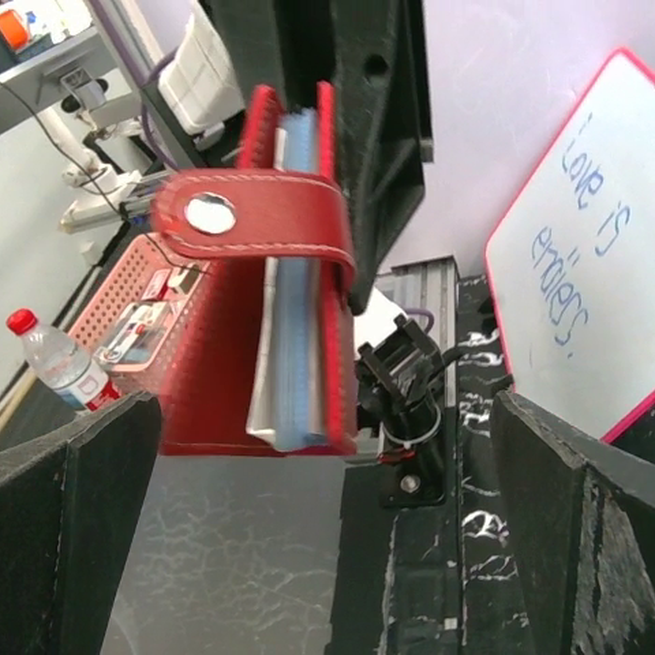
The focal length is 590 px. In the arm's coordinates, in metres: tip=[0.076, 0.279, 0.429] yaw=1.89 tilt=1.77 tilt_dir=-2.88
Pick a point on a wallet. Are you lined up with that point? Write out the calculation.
Wallet: at (285, 205)
Where the gripper would land if lowered vertically: (326, 413)
Offset right in the image ≈ 0.007 m (as if seen from straight overhead; perspective puts the point's pixel left of the landing spot)
Offset up in the image ≈ 0.017 m
Image right, in the arm's axes = (cos(yaw), sin(yaw)) = (cos(1.89), sin(1.89)) = (-0.314, 0.949)
Image up, in the arm's axes = (-sin(yaw), cos(yaw)) = (-0.949, -0.314)
Move = offset right * image right + offset up * image up = 0.007 * (-0.314, 0.949) + 0.017 * (-0.949, -0.314) = (-0.018, 0.001) m
Target = tip + move = (0.076, 0.279) + (-0.018, 0.001) = (0.058, 0.280) m
Length of the move = sqrt((-0.018)^2 + 0.001^2) = 0.018 m
Lined up (within 0.02 m)? 0.018 < 0.02, so yes
